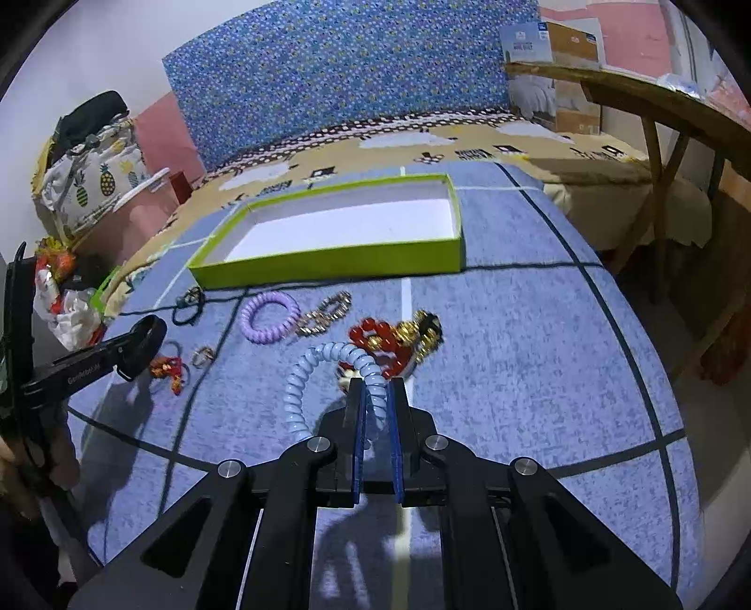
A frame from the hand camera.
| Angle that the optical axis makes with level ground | 43° |
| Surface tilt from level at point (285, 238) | 0° |
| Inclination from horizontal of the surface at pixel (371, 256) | 89° |
